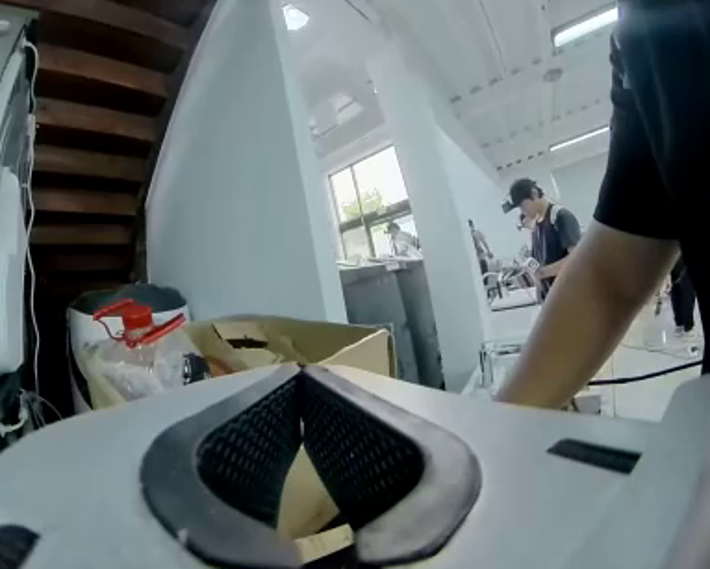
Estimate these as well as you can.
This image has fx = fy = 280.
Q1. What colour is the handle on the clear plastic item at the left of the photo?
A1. The handle is red.

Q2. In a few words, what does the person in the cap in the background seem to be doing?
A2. Working at a table

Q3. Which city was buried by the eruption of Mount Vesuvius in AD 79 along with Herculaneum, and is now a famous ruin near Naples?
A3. The city was Pompeii.

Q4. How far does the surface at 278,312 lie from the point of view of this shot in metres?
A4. around 0.94 m

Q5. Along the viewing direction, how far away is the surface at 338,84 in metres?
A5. around 2.57 m

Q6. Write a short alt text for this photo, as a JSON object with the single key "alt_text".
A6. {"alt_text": "View over a gripper's dark textured jaws in a bright white room, with a cardboard box nearby, a bare arm at the right and people working in the background."}

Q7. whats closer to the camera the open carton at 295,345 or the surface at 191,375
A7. the surface at 191,375

